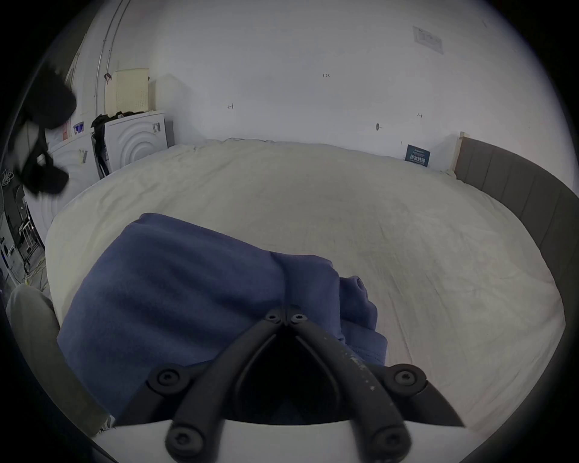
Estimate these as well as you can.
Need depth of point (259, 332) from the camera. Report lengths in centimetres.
~7.3 centimetres

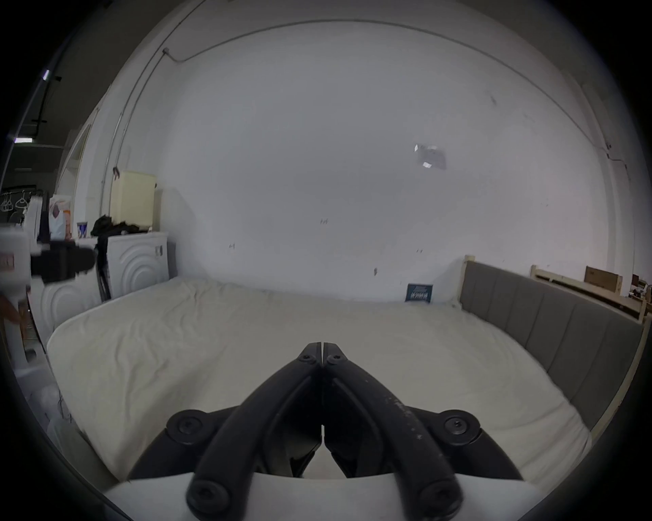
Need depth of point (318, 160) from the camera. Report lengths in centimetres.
~111.0 centimetres

